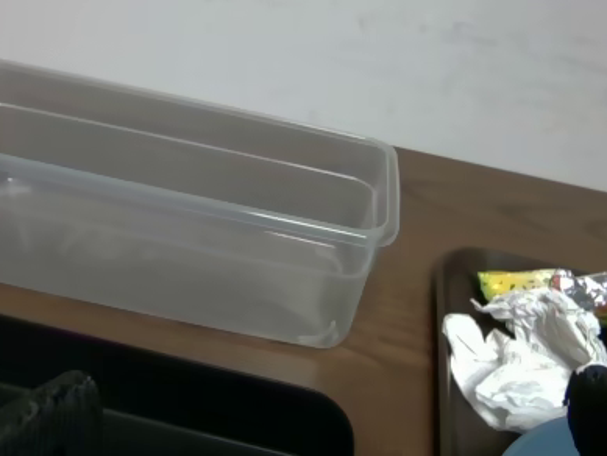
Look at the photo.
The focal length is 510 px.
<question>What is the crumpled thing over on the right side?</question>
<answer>White tissue or paper</answer>
<question>Under 30 inches from the camera, pixel x=74, y=291? Write 1 for yes and 0 for no.</question>
<answer>1</answer>
<question>Give me the depth of the tub at x=141, y=200. (in inches) Just the number.</question>
<answer>10.5</answer>
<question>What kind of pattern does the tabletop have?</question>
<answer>Brown wood grain</answer>
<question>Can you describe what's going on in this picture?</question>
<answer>A clear, empty plastic container sits on a brown wooden surface next to a pale wall. To the right is a dark tray holding crumpled white paper or tissue, some colourful wrappers and part of something blue. A black tray or bin fills the lower left, and dark gripper parts show at the edges.</answer>
<question>What's the camera depth reading for pixel x=531, y=36, in inches? Just the number.</question>
<answer>20.6</answer>
